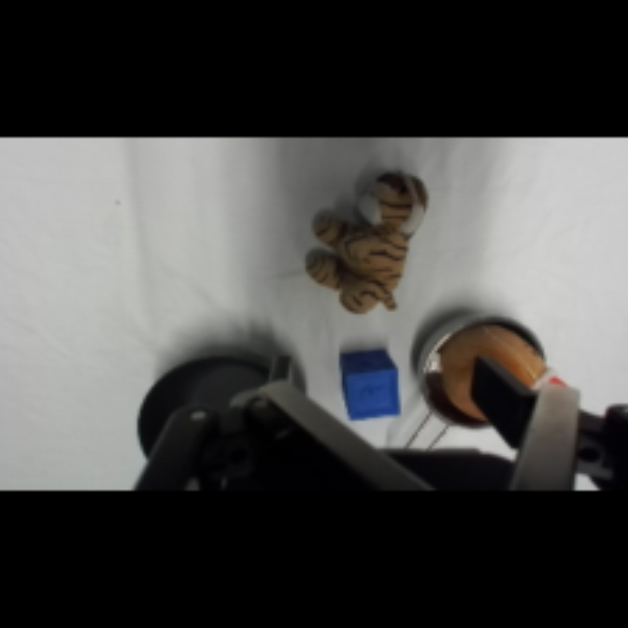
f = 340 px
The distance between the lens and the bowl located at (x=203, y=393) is 40.4 cm.
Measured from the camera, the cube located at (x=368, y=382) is 35.9 cm away.
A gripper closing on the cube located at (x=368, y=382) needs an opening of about 6.0 cm.
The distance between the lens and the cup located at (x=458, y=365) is 35.7 cm.
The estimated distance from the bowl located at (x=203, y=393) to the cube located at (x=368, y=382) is 19.7 cm.
